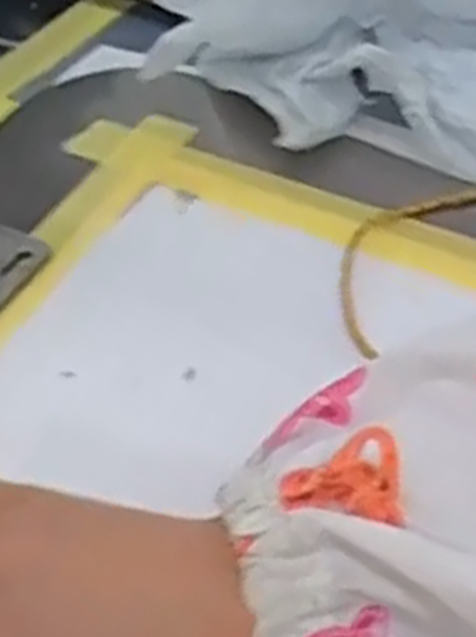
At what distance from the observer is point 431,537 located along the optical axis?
270mm

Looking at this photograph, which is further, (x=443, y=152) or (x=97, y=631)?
(x=443, y=152)

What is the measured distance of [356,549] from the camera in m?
0.270

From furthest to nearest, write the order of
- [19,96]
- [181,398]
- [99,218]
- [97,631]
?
[19,96] → [99,218] → [181,398] → [97,631]

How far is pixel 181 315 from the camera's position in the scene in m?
0.423

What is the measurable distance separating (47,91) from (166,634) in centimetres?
30.7

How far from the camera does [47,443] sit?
15.29 inches

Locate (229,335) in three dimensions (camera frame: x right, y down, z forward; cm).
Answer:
(-0.3, 0.6, 41.4)

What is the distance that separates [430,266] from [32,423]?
154mm

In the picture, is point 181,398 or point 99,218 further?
point 99,218

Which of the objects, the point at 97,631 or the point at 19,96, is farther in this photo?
the point at 19,96

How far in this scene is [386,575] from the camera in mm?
268

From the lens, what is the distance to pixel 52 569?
0.923 ft

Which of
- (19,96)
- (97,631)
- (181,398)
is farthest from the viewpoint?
(19,96)

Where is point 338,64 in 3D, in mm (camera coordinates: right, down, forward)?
(42, -107, 476)

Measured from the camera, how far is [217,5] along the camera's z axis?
439mm

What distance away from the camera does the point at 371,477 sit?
28.2 centimetres

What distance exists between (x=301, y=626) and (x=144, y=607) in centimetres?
3.6

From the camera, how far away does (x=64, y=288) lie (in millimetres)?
432

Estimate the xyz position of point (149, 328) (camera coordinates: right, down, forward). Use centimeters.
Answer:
(-3.1, 0.3, 41.8)

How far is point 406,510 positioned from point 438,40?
0.280 m

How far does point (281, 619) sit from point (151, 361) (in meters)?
0.154

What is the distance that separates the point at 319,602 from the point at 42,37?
36.2 cm
